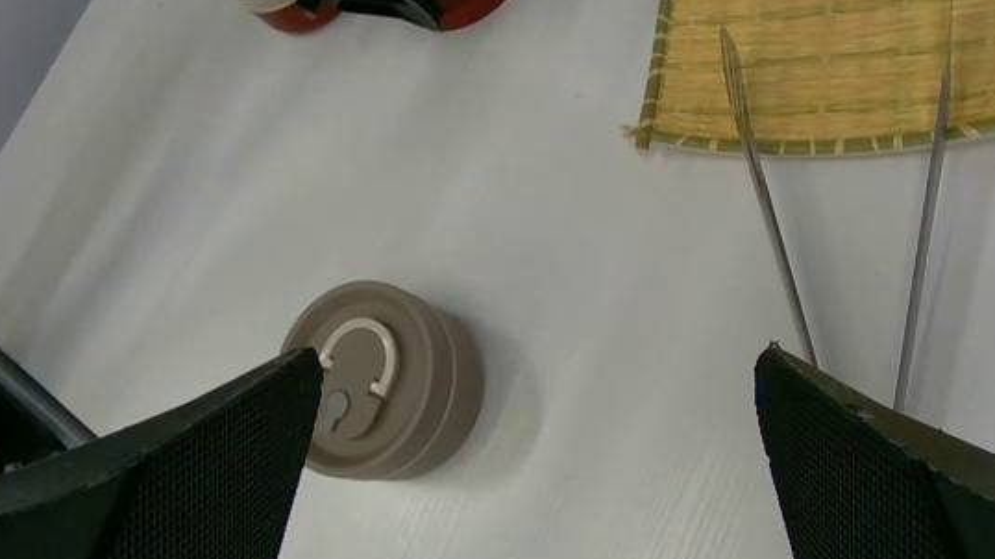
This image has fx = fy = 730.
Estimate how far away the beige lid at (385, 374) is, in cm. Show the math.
Real size ≈ 11.6 cm
Edges: (366, 282), (407, 476)
Apparent size = √((407 - 366)² + (476 - 282)²) = 198 px
Distance = focal length × real size / apparent size = 730 × 11.6 / 198 = 42.8 cm
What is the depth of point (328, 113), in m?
0.590
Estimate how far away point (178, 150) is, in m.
0.657
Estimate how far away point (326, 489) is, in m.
0.479
